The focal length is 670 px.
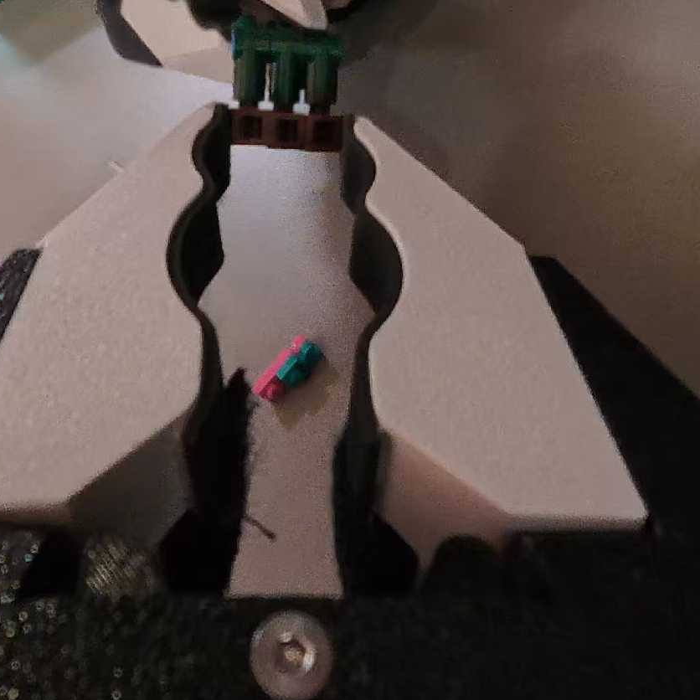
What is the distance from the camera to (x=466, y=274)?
0.306ft

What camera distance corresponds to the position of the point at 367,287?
11.1 cm

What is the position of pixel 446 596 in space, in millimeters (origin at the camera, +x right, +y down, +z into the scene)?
(8, 19, 64)

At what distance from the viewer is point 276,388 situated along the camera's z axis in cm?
20.9

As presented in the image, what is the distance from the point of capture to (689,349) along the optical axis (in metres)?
0.164

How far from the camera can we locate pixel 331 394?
205 millimetres

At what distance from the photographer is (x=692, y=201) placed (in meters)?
0.174

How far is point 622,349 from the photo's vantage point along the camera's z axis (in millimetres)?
86

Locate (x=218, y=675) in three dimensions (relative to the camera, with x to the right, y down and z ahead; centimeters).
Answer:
(-1.0, 2.2, 5.5)

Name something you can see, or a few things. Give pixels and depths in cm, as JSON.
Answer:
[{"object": "small brown brick", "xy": [288, 128], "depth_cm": 13.8}, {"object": "counter", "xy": [699, 253], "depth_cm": 16.9}]

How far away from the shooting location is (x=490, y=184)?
0.203 metres
